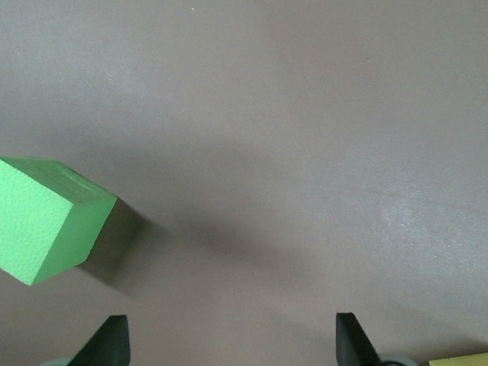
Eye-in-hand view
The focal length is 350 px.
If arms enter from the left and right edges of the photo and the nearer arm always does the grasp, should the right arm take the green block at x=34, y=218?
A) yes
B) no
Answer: B)
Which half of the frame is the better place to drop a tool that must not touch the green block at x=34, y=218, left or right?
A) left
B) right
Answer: B)
